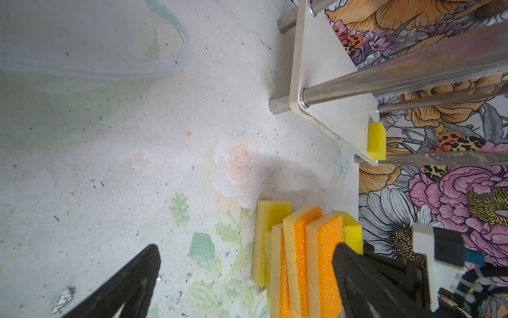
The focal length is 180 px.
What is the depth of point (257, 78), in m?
0.301
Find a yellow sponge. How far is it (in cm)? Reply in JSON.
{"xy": [376, 142], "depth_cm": 49.9}
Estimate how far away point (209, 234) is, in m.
0.228
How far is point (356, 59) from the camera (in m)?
0.579
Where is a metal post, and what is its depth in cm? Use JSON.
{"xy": [286, 22], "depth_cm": 33.6}
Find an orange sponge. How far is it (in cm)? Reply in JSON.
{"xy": [309, 213], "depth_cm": 23.8}
